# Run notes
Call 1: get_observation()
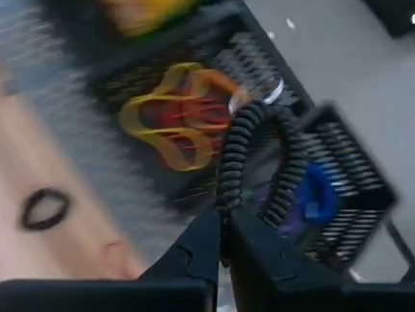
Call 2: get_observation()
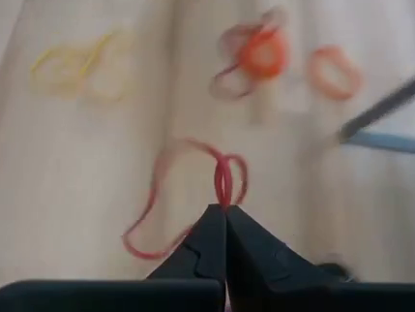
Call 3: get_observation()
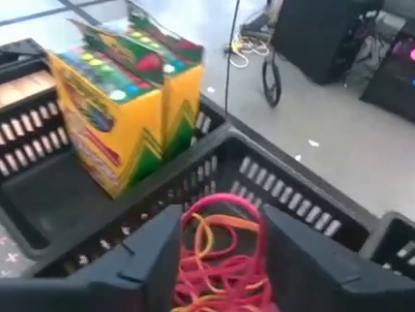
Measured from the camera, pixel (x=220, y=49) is 242.7 centimeters away.
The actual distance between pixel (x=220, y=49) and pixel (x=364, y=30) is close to 98.4 centimeters.
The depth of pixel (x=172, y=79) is 17.9 centimeters.
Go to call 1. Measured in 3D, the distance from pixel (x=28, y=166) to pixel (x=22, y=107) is 7.1 centimeters.
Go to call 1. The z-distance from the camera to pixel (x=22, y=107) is 35.5 centimeters.
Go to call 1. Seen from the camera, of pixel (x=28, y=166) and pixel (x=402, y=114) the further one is pixel (x=402, y=114).
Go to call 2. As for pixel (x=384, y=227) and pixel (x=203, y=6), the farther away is pixel (x=203, y=6).
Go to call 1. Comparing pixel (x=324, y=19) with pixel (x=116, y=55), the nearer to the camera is pixel (x=116, y=55).
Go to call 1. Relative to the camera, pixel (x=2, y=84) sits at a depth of 35.3 centimeters.
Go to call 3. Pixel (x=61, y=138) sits 24.3 centimeters from the camera.
